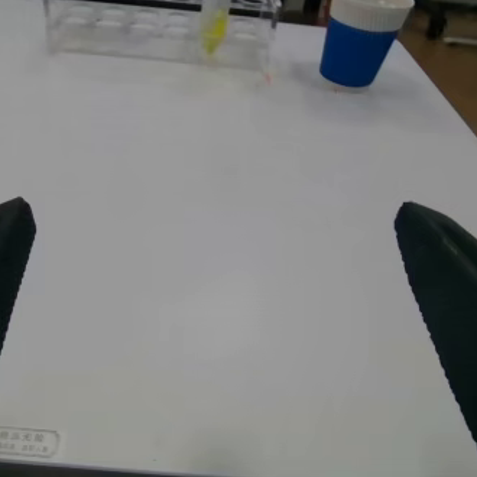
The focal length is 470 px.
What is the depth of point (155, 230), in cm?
31.8
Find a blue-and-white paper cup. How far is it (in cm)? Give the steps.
Pixel: (367, 16)
Endpoints: (327, 30), (391, 40)
Apparent size = sqrt((391 - 327)^2 + (40 - 30)^2) = 65 px
Actual size: about 6.2 cm
Depth = focal length * actual size / apparent size = 470 * 6.2 / 65 = 44.8 cm
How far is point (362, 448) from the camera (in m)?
0.22
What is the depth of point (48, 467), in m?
0.20
